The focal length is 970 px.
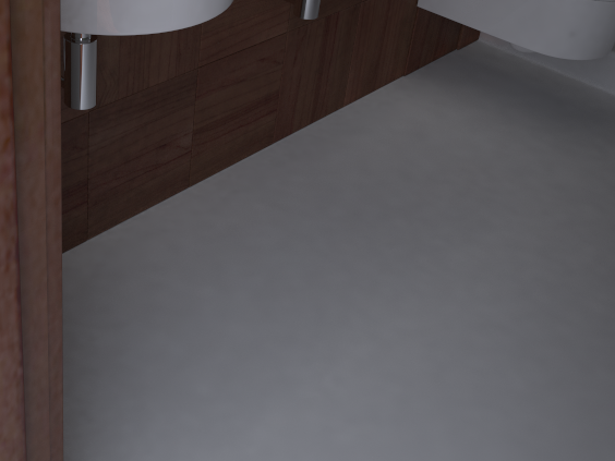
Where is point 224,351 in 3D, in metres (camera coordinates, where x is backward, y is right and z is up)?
(-1.86, -0.16, -0.23)

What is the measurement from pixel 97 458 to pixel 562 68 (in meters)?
2.11

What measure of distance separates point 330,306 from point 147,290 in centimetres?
38

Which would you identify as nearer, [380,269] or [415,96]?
[380,269]

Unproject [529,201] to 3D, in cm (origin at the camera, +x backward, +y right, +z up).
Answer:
(-245, 56, 8)

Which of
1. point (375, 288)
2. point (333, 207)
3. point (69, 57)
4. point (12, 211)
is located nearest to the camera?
point (12, 211)

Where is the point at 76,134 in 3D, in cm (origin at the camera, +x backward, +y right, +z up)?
(-189, -46, 19)

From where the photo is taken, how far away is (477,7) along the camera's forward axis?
269 centimetres

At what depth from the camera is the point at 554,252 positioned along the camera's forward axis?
2.28 meters

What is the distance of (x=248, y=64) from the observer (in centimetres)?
226

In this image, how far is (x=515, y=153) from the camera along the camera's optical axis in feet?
8.69

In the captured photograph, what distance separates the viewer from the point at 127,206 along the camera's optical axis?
2.13 m

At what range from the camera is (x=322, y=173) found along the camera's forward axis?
243 cm

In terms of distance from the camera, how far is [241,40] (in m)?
2.19

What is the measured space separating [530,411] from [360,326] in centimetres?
37

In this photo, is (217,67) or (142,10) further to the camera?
(217,67)

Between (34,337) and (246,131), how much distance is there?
1.45 m

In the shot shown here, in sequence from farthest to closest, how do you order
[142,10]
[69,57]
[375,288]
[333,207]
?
[333,207]
[375,288]
[69,57]
[142,10]

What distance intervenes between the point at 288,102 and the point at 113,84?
661 mm

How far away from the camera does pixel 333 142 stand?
8.41 feet

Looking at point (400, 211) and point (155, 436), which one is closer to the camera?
point (155, 436)

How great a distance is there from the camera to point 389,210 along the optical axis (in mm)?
2331

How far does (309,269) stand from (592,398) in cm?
63
